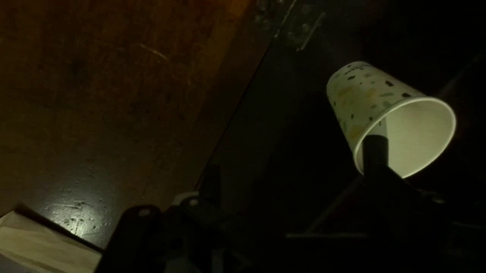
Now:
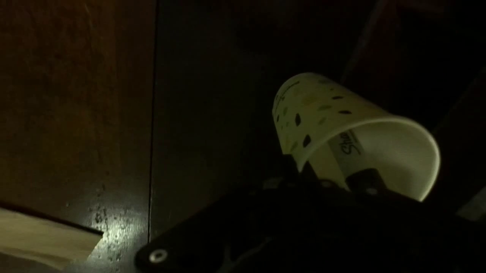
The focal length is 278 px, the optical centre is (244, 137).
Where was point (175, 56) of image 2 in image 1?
[243, 129]
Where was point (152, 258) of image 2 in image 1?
on the gripper
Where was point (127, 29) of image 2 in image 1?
[215, 103]
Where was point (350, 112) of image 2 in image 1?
moved
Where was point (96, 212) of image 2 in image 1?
hidden
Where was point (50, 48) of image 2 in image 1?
[145, 104]
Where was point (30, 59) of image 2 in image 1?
[124, 109]
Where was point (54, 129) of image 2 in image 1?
[115, 164]
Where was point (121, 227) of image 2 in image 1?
hidden
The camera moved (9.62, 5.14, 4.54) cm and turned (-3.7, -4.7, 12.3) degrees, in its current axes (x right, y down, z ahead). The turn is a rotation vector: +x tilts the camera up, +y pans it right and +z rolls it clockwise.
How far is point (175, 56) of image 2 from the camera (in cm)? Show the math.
Same point in image 1: (243, 129)
Lens distortion: small
Corrected for the turn = (243, 129) rotated by (3.7, 4.7, -12.3) degrees = (262, 109)
Shift in x = 262 - 175 = 87 px
Pixels from centre = 262 - 244 = 18 px
Depth = (focal length × move right - pixels from centre × move ahead) / shift = (278 × 9.62 - 18 × 4.54) / 87 = (2674.36 - 81.72) / 87 = 2592.64 / 87 = 29.8 cm
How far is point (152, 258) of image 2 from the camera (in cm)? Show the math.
Same point in image 1: it moves with the camera, so can't triangulate
Estimated depth ≈ 8.4 cm
